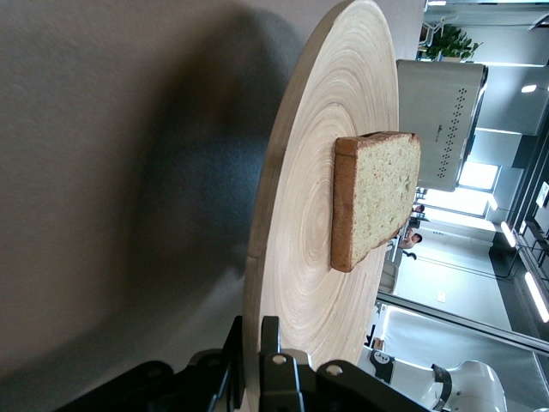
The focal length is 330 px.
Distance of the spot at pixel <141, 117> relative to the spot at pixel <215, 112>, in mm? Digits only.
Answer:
53
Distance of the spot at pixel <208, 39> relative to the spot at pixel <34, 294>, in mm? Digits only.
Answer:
132
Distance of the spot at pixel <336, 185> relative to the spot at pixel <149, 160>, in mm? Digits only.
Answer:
142
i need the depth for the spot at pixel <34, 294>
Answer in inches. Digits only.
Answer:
4
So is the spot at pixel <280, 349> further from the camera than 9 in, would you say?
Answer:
nope
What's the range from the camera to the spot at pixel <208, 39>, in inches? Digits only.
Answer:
6
